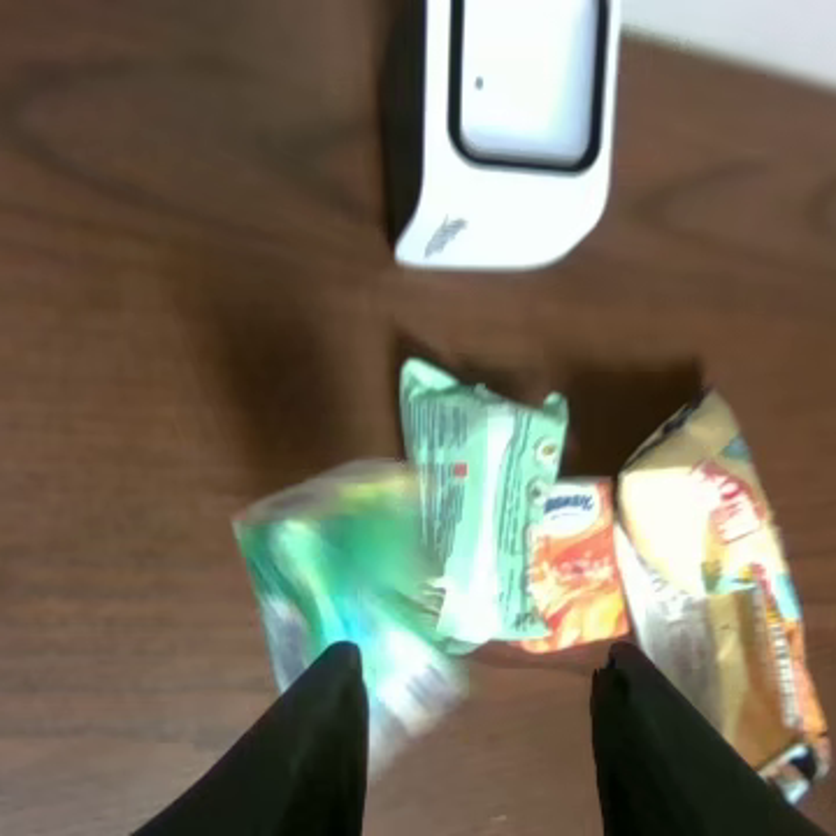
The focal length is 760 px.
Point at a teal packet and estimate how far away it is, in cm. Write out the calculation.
Pixel: (486, 440)
Endpoints: (484, 388), (484, 642)
Apparent span = 642 - 388 = 254 px
True span ~ 10.4 cm
Distance from the camera = focal length * true span / apparent span = 760 * 10.4 / 254 = 31.1 cm
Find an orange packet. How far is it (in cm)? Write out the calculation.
Pixel: (574, 584)
Endpoints: (573, 481), (573, 646)
Apparent span = 646 - 481 = 165 px
True span ~ 7.3 cm
Distance from the camera = focal length * true span / apparent span = 760 * 7.3 / 165 = 33.6 cm
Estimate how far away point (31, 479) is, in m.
0.274
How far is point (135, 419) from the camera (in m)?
0.291
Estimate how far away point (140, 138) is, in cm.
30.3
